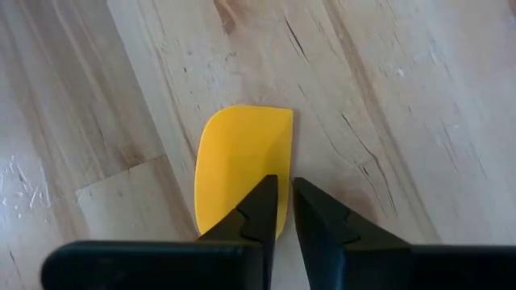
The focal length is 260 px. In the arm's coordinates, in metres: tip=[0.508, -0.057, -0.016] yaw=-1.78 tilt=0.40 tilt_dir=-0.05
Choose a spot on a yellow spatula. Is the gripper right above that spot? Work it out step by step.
Yellow spatula: pixel (240, 164)
Where the gripper would land: (284, 193)
Gap right in the image ≈ -0.017 m
Gap up in the image ≈ 0.013 m
Image right, in the arm's axes = (cos(yaw), sin(yaw)) = (cos(-1.78), sin(-1.78)) = (-0.208, -0.978)
Image up, in the arm's axes = (-sin(yaw), cos(yaw)) = (0.978, -0.208)
Move = gap right × image right + gap up × image up = -0.017 × (-0.208, -0.978) + 0.013 × (0.978, -0.208) = (0.016, 0.014) m
New position = tip + move = (0.508, -0.057) + (0.016, 0.014) = (0.524, -0.043) m
Distance to move = √(0.016² + 0.014²) = 0.021 m
Lined up (within 0.02 m)? 0.021 ≥ 0.02, so no
